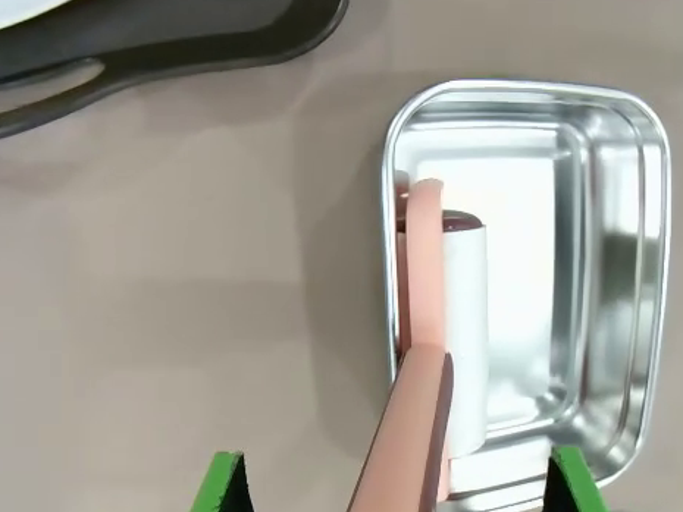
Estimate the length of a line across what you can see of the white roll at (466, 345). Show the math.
Physical size ≈ 10.1 cm
Edge pixels: (465, 214), (468, 452)
Size in pixels = √((468 − 465)² + (452 − 214)²) = 238 px
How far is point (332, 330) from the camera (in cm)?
24.9
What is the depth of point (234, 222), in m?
0.23
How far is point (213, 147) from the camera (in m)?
0.21
